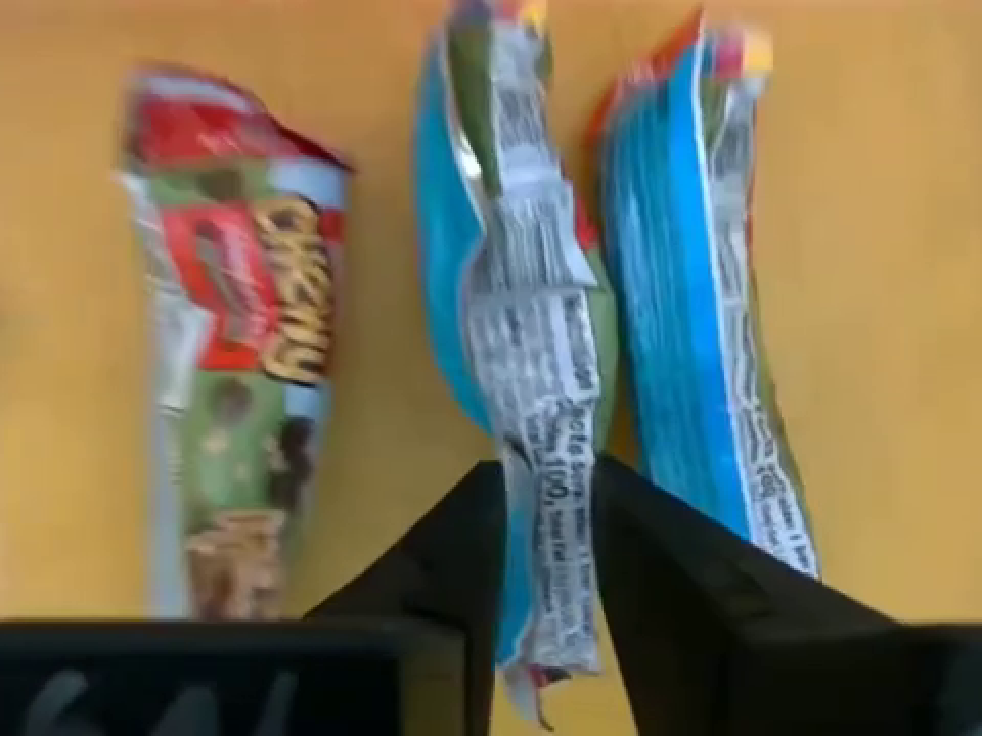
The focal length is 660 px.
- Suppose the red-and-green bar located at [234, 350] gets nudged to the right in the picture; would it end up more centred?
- Yes
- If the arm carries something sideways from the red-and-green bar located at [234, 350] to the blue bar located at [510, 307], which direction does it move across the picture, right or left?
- Right
